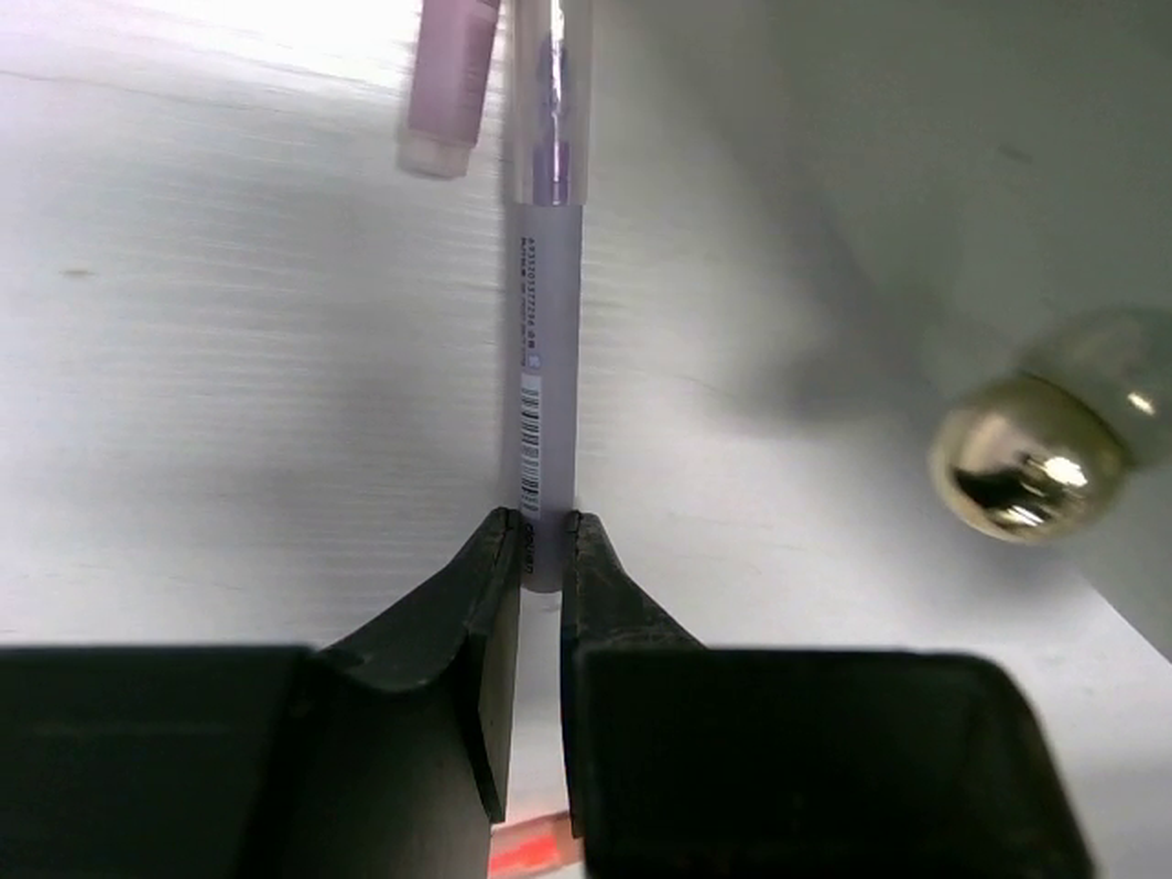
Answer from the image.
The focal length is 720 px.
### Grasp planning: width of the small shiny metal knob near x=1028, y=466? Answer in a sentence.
Side to side, the width of the small shiny metal knob near x=1028, y=466 is about 2.3 centimeters.

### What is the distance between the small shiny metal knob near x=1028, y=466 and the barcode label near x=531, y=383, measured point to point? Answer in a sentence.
The segment joining the small shiny metal knob near x=1028, y=466 and the barcode label near x=531, y=383 has a length of 7.9 centimeters.

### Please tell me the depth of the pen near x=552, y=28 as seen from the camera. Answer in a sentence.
Relative to the camera, the pen near x=552, y=28 sits at a depth of 11.5 centimeters.

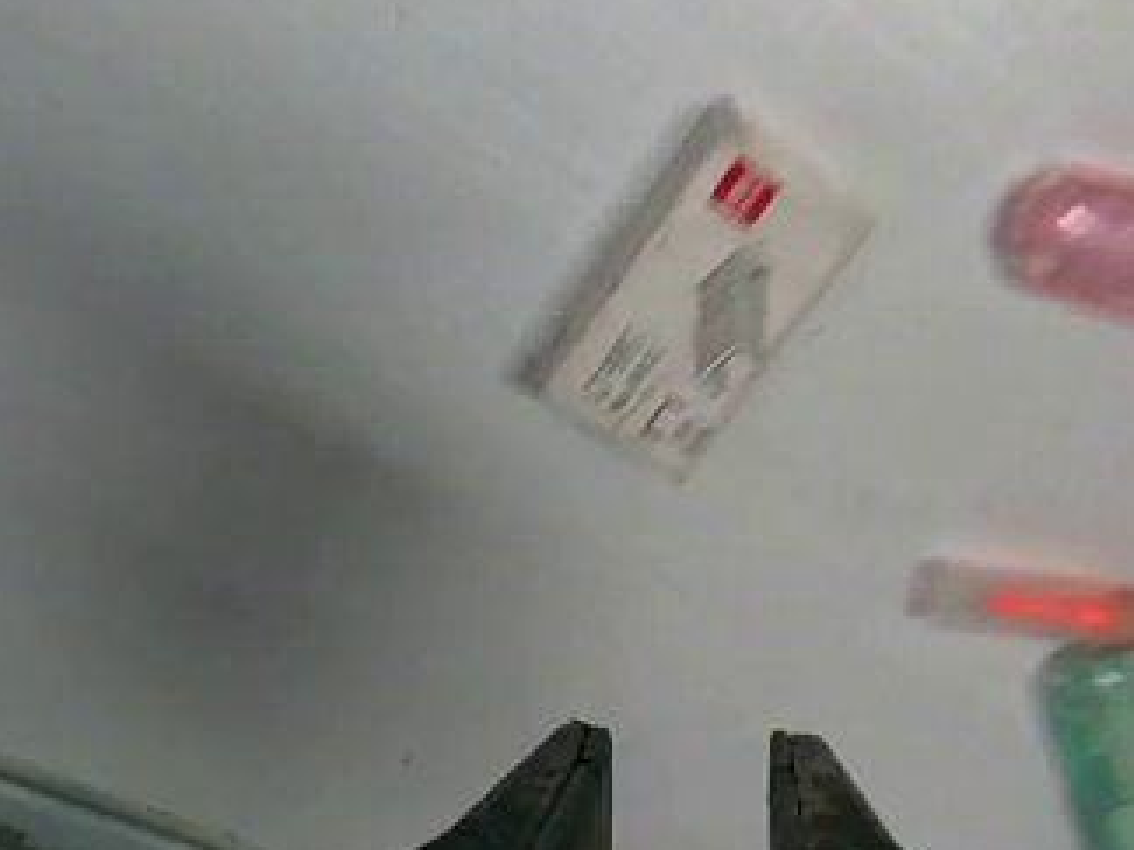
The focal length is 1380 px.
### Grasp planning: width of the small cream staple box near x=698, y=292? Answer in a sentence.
Side to side, the width of the small cream staple box near x=698, y=292 is about 3.4 centimeters.

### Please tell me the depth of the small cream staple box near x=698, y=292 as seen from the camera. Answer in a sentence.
Relative to the camera, the small cream staple box near x=698, y=292 sits at a depth of 23.1 centimeters.

